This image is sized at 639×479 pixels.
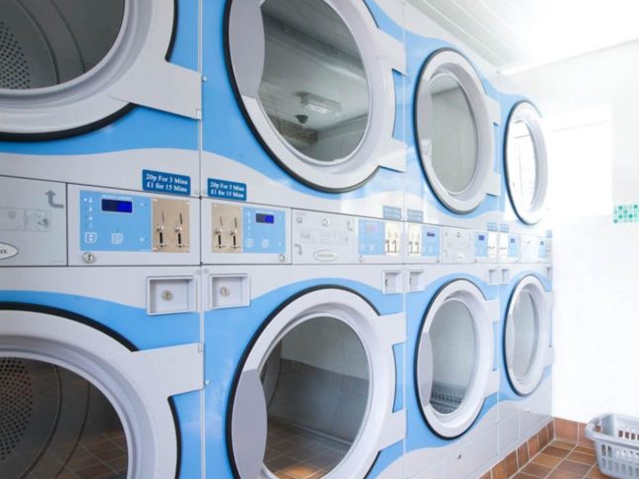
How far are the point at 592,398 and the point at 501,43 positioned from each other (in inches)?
90.1

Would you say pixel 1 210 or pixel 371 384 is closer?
pixel 1 210

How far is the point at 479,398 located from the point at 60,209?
76.7 inches

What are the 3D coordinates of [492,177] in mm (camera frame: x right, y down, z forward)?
(890, -314, 2367)

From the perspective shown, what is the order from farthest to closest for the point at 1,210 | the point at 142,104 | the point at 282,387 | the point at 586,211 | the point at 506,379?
1. the point at 586,211
2. the point at 506,379
3. the point at 282,387
4. the point at 142,104
5. the point at 1,210

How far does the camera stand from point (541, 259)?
286 cm

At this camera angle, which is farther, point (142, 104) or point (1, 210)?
point (142, 104)

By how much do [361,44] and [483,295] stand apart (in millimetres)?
1288

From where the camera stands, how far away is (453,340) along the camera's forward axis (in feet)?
7.68

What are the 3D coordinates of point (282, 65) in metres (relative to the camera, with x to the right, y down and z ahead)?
(-0.11, -0.54, 1.53)

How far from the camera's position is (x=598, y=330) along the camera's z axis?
2799 millimetres

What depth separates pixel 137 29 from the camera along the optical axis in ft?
3.76

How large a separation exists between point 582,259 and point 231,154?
2.52 meters

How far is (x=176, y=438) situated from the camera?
113 centimetres

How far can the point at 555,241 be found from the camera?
302 cm

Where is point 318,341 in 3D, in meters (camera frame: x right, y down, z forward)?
(0.00, 0.36, 1.65)

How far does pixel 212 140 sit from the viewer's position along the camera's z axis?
126 cm

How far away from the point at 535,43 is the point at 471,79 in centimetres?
91

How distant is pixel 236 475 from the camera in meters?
1.24

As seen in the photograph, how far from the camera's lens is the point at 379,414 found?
166cm

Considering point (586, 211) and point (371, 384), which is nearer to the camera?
point (371, 384)

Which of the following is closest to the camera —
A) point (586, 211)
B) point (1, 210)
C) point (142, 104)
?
point (1, 210)

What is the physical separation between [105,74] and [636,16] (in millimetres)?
2740
